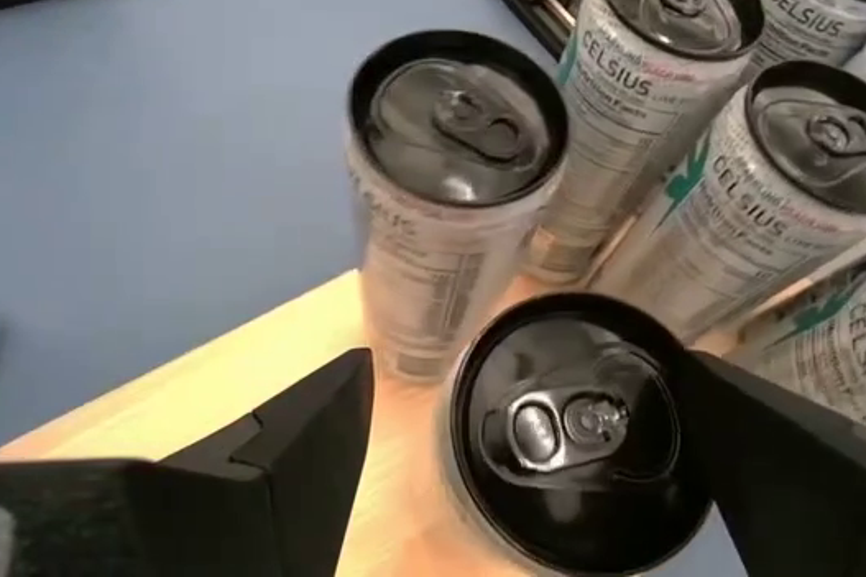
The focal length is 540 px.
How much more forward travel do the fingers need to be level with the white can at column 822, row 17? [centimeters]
That'd be 11.0 centimeters.
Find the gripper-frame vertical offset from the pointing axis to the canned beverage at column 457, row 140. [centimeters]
Move 4.3 centimeters up.
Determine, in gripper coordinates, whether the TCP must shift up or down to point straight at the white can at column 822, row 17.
It's up.
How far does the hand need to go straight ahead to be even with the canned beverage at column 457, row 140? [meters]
0.035 meters ahead.
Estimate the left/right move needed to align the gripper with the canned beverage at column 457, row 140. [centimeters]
Best guess: 1.8 centimeters left.
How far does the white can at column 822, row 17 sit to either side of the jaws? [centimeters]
10.6 centimeters right.
